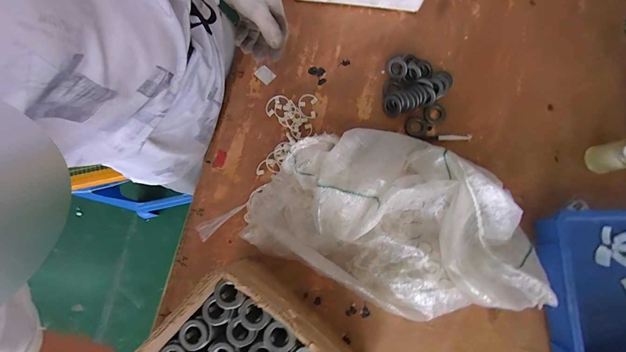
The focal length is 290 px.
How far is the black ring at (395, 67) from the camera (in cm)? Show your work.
Edge pixels: (396, 55), (396, 79)
True span ≈ 5.1 cm
Span in the image = 79 - 55 = 24 px
Depth = focal length * true span / span in the image = 290 * 5.1 / 24 = 61.6 cm
